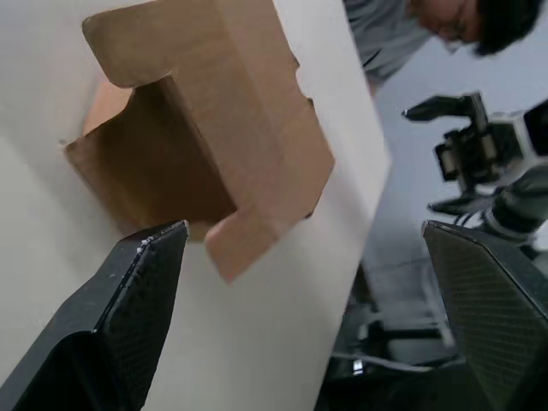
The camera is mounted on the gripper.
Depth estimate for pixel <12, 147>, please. 10.6 centimetres
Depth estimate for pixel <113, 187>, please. 13.1 centimetres
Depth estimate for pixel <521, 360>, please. 6.0 centimetres
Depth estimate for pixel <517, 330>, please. 6.1 centimetres
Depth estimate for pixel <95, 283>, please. 6.3 centimetres
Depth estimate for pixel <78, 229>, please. 11.6 centimetres
